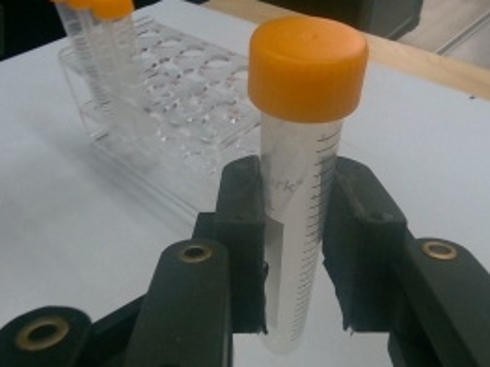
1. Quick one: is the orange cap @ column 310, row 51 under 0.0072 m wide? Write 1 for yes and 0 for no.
0
